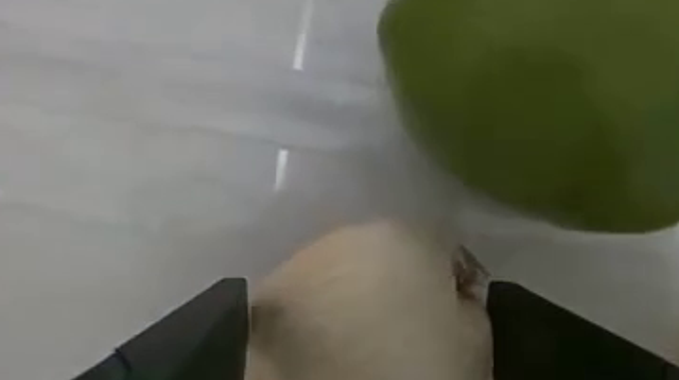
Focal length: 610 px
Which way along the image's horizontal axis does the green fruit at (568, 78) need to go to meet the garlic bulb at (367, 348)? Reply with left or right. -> Left
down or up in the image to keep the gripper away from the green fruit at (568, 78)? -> Down
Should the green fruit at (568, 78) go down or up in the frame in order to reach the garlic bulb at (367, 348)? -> Down
